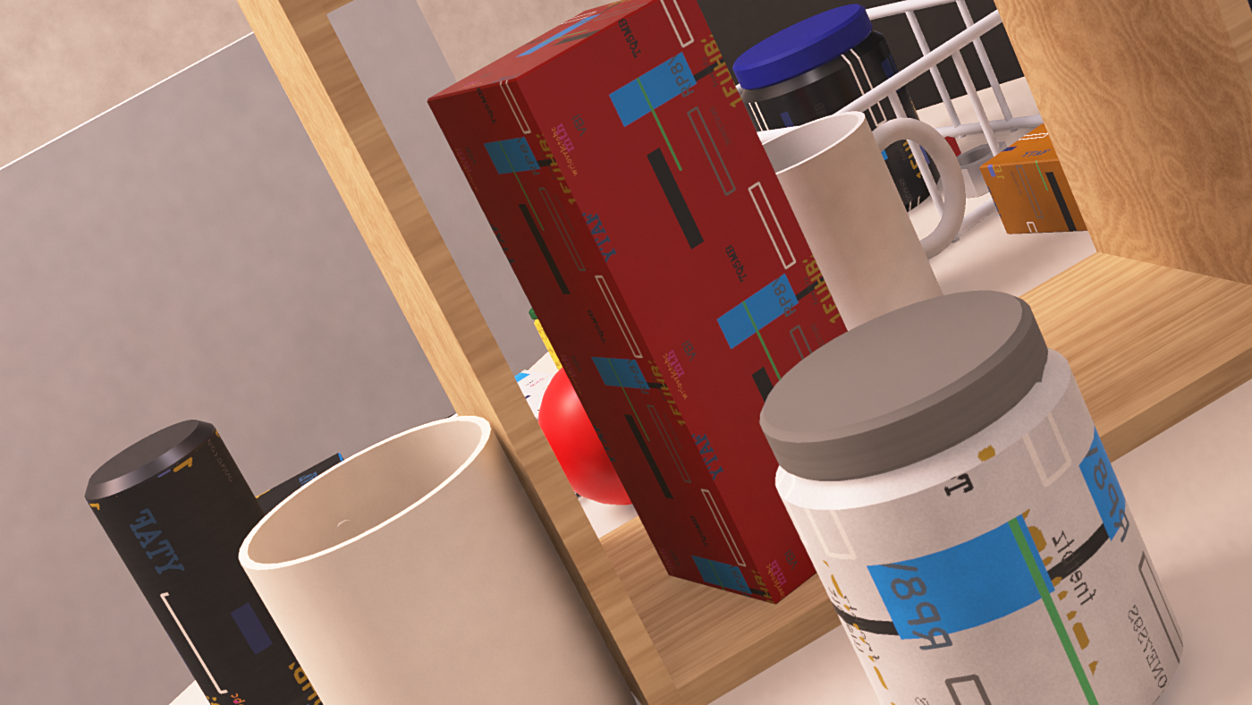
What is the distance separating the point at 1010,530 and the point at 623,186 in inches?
7.34

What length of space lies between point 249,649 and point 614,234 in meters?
0.219

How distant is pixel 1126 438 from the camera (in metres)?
0.617

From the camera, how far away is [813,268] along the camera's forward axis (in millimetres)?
612

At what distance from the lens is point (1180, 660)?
1.617 ft

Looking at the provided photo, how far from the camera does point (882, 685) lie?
1.597 ft

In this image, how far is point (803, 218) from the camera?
78.7cm

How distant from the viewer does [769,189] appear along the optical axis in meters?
0.603

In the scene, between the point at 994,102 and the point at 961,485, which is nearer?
the point at 961,485

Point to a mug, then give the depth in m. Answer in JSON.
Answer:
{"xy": [428, 581], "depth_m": 0.547}

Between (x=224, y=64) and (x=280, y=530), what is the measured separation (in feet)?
2.212

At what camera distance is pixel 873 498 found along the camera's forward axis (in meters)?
0.450

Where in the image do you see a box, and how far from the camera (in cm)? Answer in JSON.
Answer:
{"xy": [655, 269], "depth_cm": 58.2}

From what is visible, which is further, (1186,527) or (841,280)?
(841,280)

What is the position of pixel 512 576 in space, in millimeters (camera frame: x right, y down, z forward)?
(-35, 70, 563)

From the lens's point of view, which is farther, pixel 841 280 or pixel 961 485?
pixel 841 280

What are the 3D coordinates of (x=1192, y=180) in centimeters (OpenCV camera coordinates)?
(21.0, -6.4, 67.2)

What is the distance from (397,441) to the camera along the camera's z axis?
623 mm

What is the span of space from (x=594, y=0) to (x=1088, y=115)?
3.665 m
